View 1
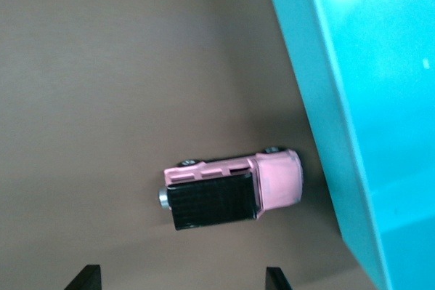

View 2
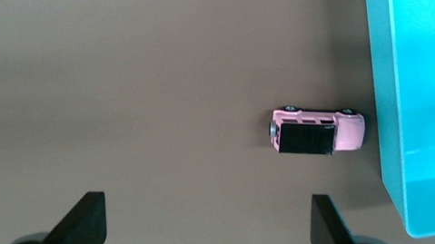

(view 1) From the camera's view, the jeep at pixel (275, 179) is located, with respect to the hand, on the right.
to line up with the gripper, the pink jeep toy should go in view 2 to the left.
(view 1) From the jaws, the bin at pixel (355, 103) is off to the right as seen in the photo.
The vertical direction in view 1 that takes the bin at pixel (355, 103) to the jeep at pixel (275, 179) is down.
